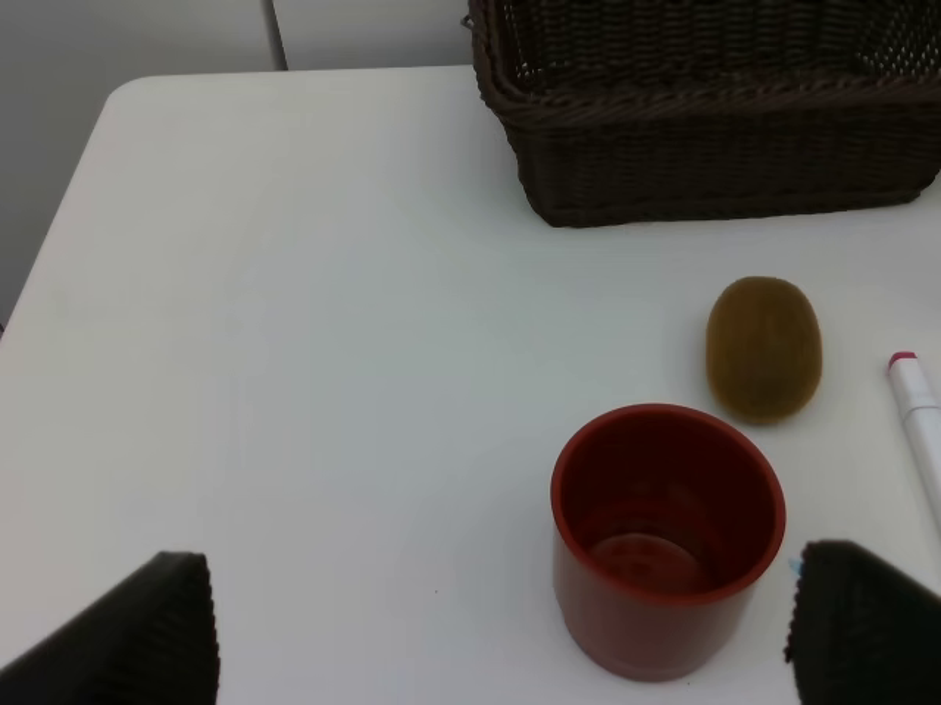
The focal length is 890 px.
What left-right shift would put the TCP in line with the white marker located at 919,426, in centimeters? In the left-right direction, the white marker located at 919,426 is displaced from the claw by 21 centimeters right.
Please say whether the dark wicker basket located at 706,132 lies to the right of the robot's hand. Yes.
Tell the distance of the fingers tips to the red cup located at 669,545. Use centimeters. From the end effector fingertips to the red cup located at 669,545 it is 29 centimeters.
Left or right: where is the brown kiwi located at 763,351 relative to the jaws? Relative to my fingers, the brown kiwi located at 763,351 is on my right.
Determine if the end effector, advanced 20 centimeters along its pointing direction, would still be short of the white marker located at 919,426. Yes.
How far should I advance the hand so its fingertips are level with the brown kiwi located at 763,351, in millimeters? Along where the gripper points, the separation between its tips and the brown kiwi located at 763,351 is 302 millimeters.
